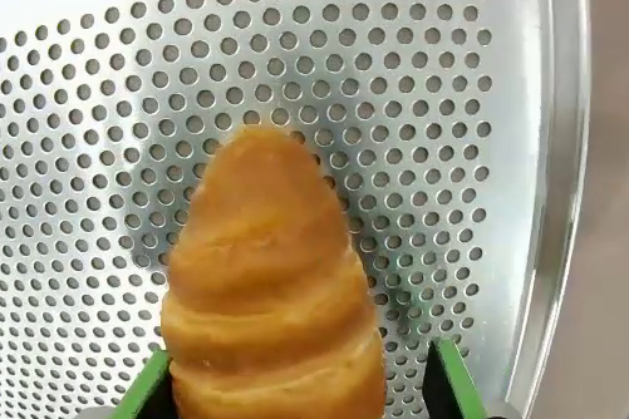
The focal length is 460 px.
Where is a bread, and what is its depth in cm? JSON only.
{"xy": [271, 336], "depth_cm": 10.6}
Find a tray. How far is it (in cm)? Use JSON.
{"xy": [79, 69], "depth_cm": 11.8}
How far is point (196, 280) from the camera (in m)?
0.111
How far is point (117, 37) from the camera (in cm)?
11.5
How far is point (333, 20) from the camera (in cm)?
11.8
